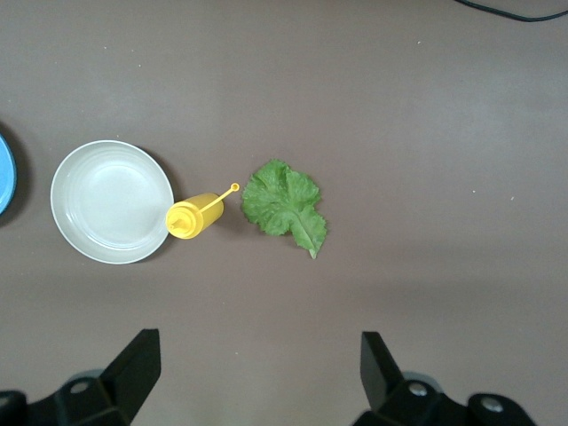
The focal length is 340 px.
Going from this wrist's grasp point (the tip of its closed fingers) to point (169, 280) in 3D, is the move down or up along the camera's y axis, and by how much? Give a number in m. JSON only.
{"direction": "down", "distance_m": 0.054}

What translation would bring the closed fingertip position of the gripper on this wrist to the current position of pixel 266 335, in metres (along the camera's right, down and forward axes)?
(-0.024, 0.151, 0.436)

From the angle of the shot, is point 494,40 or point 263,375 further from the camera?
point 263,375

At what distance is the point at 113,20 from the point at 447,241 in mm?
635

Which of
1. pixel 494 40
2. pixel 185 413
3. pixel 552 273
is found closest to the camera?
pixel 494 40

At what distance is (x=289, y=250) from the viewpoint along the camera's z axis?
22.64 inches

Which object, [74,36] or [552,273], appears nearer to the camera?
[74,36]

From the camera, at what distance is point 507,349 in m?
0.599

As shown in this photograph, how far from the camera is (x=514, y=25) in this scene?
51.4 cm

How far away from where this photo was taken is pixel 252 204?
0.555m

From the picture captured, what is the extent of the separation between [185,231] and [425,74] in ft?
1.399

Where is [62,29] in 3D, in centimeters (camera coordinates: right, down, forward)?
(-34.3, -28.4, 52.2)

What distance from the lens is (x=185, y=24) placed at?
0.519m

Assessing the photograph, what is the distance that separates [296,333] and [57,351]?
430 millimetres

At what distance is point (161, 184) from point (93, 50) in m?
0.230

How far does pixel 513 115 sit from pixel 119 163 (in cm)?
62.9

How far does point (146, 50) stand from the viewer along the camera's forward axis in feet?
1.724

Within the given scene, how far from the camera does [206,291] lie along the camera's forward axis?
1.928 feet

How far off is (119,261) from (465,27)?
65.5cm

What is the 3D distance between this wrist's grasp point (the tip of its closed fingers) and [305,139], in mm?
423

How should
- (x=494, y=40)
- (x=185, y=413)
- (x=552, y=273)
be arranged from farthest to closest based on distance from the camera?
(x=185, y=413)
(x=552, y=273)
(x=494, y=40)

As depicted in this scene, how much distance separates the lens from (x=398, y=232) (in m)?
0.567

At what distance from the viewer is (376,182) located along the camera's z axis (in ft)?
1.820

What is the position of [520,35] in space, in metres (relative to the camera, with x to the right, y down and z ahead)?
(0.355, -0.272, 0.517)

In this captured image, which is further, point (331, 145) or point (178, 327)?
point (178, 327)

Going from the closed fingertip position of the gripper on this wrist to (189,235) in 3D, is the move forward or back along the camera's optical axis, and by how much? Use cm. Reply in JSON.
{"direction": "forward", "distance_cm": 25.9}

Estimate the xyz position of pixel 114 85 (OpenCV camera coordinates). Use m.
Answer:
(-0.269, -0.202, 0.534)
